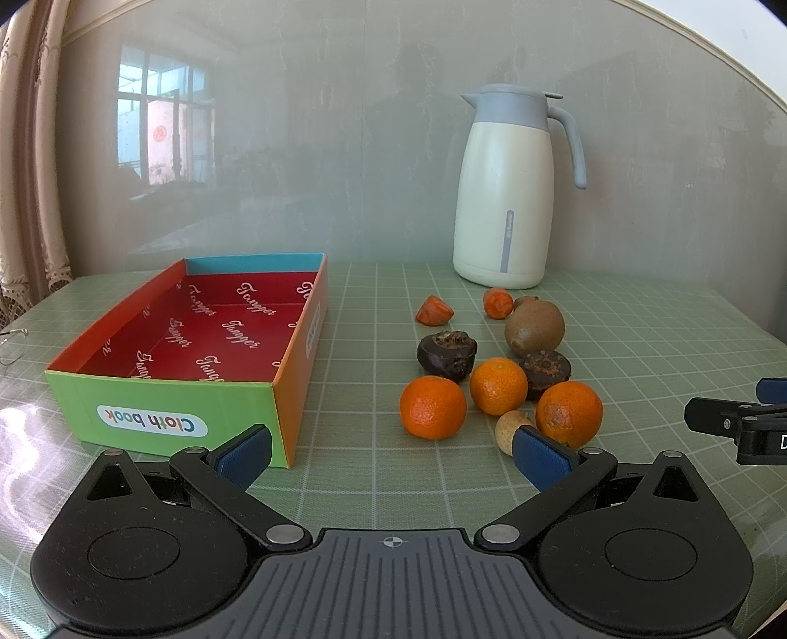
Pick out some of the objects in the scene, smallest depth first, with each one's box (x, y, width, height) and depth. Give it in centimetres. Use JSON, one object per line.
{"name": "orange fruit", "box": [536, 381, 67, 69], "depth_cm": 18.7}
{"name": "orange fruit", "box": [400, 375, 67, 65], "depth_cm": 20.0}
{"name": "orange fruit", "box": [469, 357, 59, 60], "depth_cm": 22.0}
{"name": "brown kiwi", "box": [504, 296, 61, 61], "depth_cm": 28.4}
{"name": "colorful cardboard box", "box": [46, 253, 281, 214], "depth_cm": 29.0}
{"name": "small dried orange fruit", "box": [415, 295, 39, 31], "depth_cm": 34.5}
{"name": "small dried orange fruit", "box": [483, 288, 31, 31], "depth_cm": 35.8}
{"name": "white thermos jug", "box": [453, 84, 133, 205], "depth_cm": 40.0}

